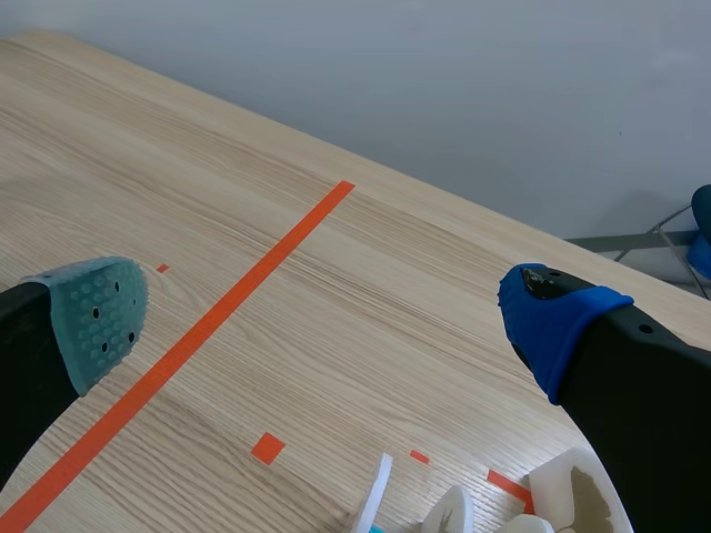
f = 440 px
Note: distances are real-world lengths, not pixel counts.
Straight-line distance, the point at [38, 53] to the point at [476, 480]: 0.880m.
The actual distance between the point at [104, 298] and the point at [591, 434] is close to 0.107m.
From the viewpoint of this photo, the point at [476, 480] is 0.346m away.
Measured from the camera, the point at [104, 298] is 0.096m away.
